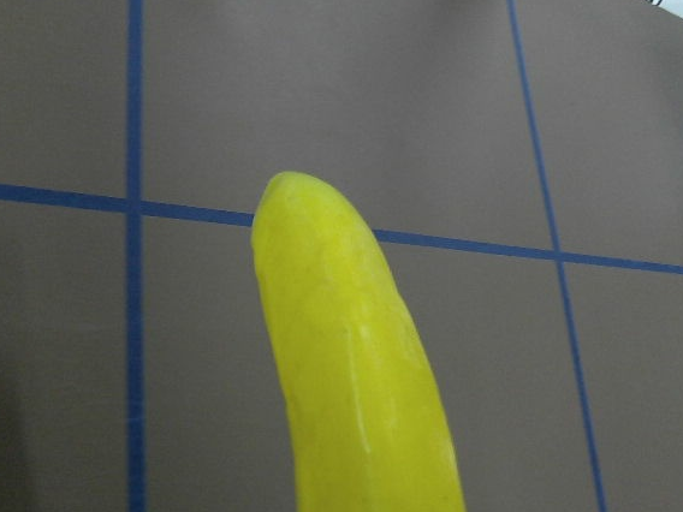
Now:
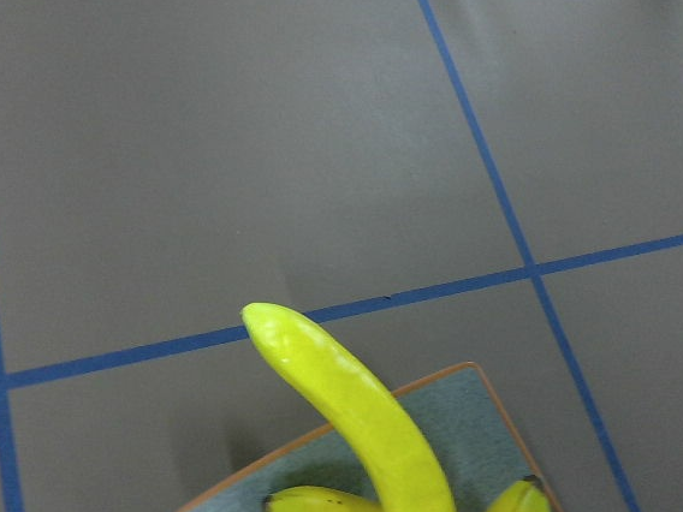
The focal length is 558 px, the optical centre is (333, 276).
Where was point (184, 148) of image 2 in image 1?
out of view
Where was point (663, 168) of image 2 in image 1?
[249, 156]
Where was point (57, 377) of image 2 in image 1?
out of view
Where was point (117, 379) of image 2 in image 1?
out of view
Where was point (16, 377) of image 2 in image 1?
out of view
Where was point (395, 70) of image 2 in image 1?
out of view
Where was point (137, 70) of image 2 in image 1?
out of view
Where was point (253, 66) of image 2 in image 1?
out of view
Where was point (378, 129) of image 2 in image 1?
out of view
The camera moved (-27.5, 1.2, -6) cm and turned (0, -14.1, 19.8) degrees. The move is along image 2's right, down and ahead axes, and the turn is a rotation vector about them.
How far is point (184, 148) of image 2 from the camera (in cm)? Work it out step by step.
Same point in image 1: out of view, so can't triangulate
Depth by eye ~ 42.8 cm
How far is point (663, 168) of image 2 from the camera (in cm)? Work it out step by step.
Same point in image 1: (249, 156)
Lens distortion: small
Without the rotation = (249, 156) rotated by (0, 14.1, -19.8) degrees = (349, 169)
Disparity in x = 349 - 663 = -314 px
Pixels from centre = 349 - 333 = 16 px
Depth = (focal length * move right - pixels from centre * move ahead) / disparity = (558 * (-27.5) - 16 * (-6)) / (-314) = (-15345 - (-96)) / (-314) = -15249 / (-314) = 48.6 cm
